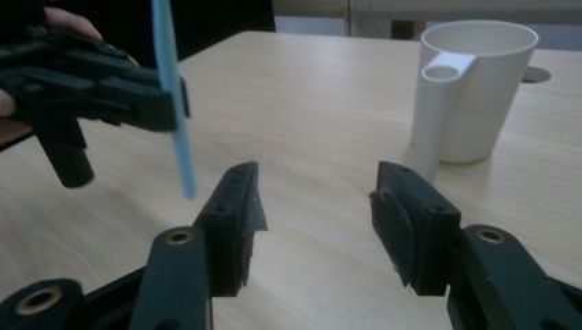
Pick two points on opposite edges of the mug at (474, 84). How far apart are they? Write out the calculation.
True size ≈ 11.4 cm
Opposite edges: (466, 162), (481, 21)
Apparent size = √((481 - 466)² + (162 - 21)²) = 142 px
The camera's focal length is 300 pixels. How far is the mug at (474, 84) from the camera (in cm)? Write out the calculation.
Distance from the camera = focal length · true size / apparent size = 300 · 11.4 / 142 = 24.1 cm
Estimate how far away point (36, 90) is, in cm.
15.1
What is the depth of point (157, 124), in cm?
15.8
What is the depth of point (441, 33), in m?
0.245
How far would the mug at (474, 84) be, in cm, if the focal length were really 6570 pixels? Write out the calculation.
Distance from the camera = focal length · true size / apparent size = 6570 · 11.4 / 142 = 527.5 cm
